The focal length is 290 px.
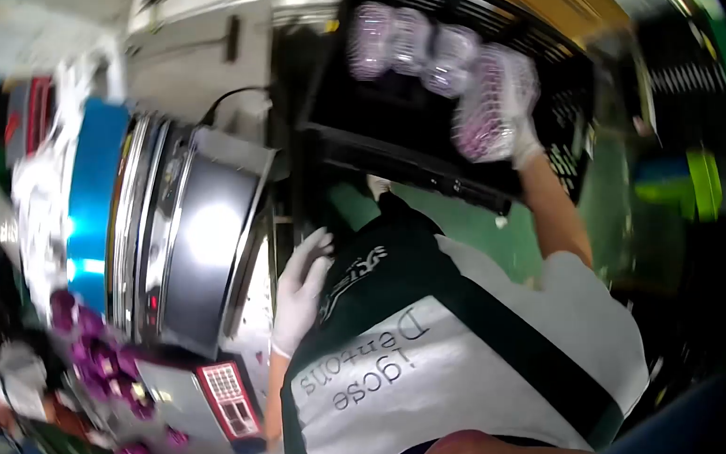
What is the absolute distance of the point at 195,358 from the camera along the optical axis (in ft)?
2.261

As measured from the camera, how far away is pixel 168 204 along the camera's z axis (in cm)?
44.3

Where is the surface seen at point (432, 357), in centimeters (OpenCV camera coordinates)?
(5.8, 10.4, 21.0)

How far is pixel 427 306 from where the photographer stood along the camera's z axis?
0.242 m

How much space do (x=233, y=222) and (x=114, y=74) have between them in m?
0.515

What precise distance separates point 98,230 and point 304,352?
471 millimetres

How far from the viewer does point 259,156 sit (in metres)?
0.447

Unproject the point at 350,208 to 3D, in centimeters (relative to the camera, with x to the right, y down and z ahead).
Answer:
(-5.3, -8.3, 126.9)

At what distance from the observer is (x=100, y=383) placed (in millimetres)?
563

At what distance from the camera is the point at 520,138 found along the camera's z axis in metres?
0.390

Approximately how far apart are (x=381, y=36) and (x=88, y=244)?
2.566ft

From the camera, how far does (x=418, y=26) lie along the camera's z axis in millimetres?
528

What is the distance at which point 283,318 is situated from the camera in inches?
13.81

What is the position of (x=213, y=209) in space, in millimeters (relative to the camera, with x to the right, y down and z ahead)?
(-262, -28, 461)

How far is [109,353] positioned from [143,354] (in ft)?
0.687

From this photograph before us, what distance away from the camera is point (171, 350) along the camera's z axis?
0.650m
